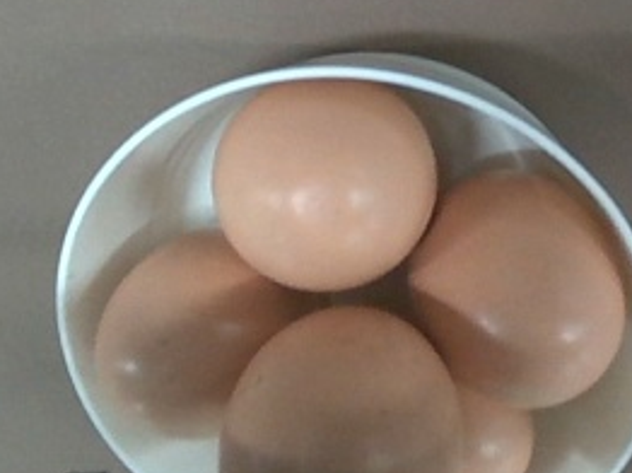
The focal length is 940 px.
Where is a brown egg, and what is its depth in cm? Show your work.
Location: (341, 430)
Opposite edges: (220, 451), (457, 451)
Apparent size = 457 − 220 = 237 px
Physical size ≈ 4.2 cm
Depth = focal length × physical size ÷ apparent size = 940 × 4.2 ÷ 237 = 16.7 cm
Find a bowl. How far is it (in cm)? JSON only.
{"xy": [148, 196], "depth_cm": 19.2}
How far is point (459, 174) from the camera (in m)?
0.195
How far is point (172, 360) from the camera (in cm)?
17.9
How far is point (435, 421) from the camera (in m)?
0.166
